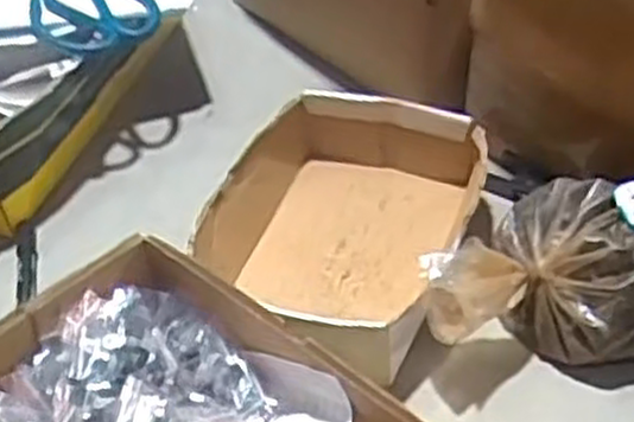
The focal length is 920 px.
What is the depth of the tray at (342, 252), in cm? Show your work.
Edge pixels: (469, 117), (345, 362)
True size ≈ 21.8 cm
Apparent size = √((469 − 345)² + (362 − 117)²) = 275 px
Depth = focal length × true size ÷ apparent size = 920 × 21.8 ÷ 275 = 72.9 cm
